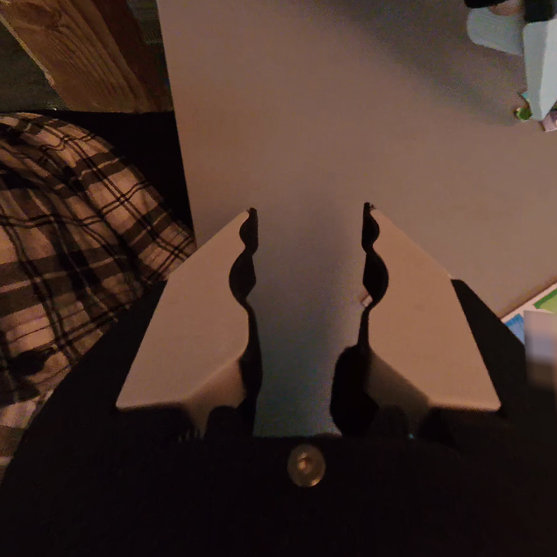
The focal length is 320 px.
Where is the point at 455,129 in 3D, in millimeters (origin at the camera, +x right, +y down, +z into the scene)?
(118, -100, 191)

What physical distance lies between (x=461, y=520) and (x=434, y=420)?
0.064 feet

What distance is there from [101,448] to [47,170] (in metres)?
0.284

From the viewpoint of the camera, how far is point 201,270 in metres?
0.098

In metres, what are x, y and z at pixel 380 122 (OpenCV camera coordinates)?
(0.067, -0.103, 0.192)

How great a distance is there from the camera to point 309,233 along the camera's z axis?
0.580ft

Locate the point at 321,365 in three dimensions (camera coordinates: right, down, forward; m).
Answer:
(0.022, 0.041, 0.163)

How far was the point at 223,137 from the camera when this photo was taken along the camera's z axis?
0.189 m

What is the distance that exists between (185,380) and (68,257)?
19.6cm

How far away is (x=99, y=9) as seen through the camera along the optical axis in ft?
1.812

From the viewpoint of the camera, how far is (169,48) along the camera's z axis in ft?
0.664

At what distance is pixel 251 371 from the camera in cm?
7.8

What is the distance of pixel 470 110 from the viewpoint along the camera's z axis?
19.4 cm

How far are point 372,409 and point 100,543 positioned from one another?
0.132 metres

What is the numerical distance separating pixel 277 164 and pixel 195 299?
4.86 inches

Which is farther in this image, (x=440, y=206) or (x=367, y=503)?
(x=440, y=206)

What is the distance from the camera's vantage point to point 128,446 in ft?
0.202

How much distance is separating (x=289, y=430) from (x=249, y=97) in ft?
0.623

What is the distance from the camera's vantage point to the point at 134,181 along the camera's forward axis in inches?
12.45
